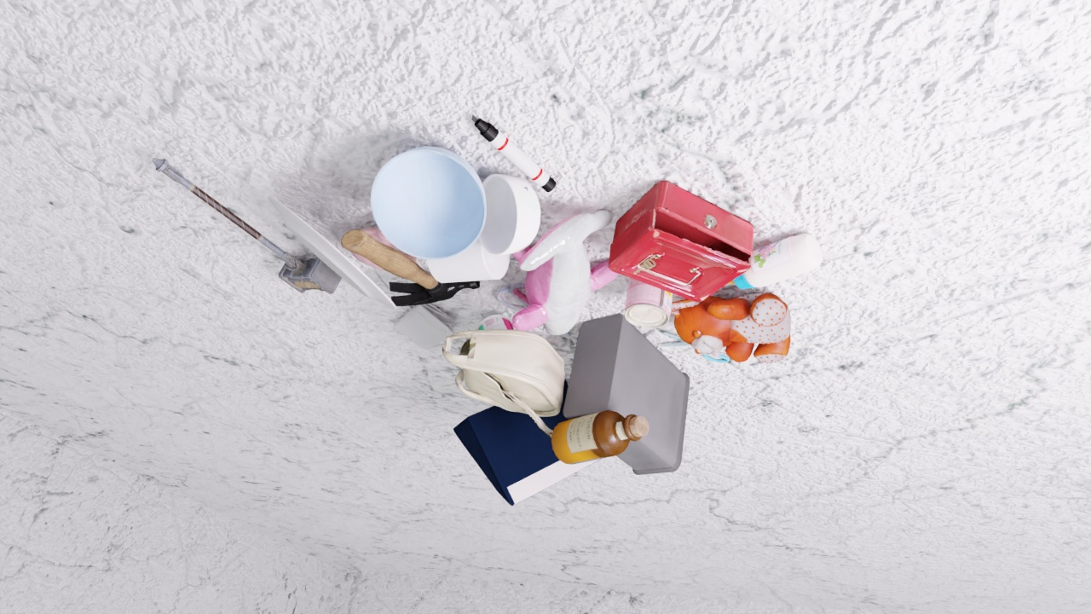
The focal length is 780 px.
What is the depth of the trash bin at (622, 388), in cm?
131.5
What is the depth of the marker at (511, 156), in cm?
98.2
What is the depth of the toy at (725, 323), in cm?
116.5
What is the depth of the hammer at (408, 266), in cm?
112.6
